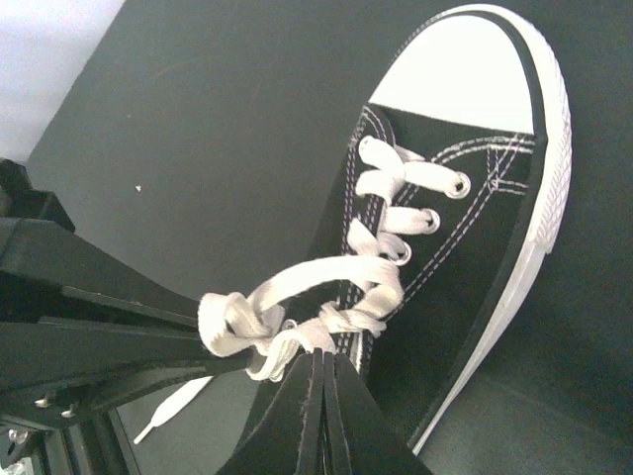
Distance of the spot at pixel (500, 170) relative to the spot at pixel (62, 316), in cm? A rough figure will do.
15 cm

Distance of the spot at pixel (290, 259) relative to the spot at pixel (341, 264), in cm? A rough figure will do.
10 cm

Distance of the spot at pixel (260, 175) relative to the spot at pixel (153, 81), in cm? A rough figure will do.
19 cm

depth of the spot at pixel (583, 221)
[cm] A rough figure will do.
14 cm

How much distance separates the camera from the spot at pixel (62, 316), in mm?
123 mm

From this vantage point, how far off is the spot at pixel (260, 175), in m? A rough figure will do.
0.24 m

